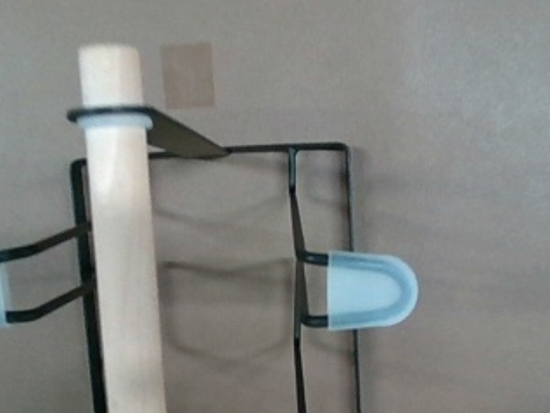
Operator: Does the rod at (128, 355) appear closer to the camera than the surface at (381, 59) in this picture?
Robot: Yes.
